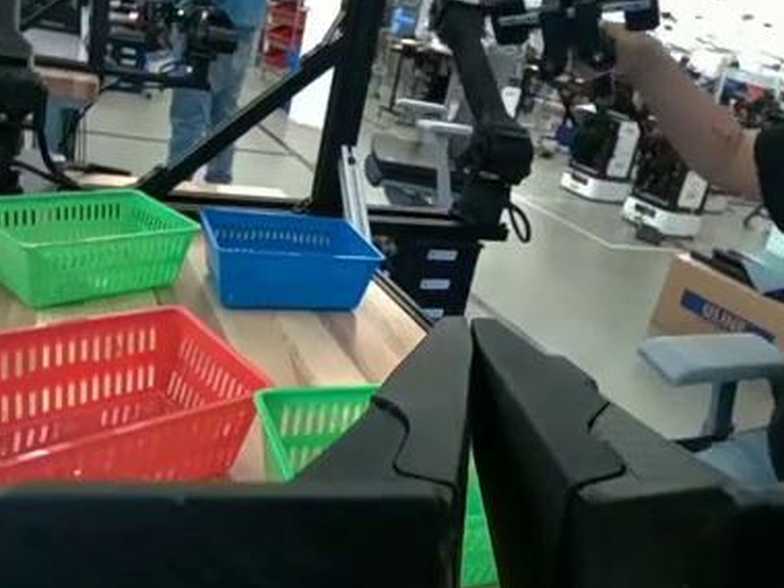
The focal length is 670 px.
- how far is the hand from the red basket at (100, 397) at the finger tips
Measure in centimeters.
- 37.1 centimeters
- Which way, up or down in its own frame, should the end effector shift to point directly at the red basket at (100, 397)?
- down
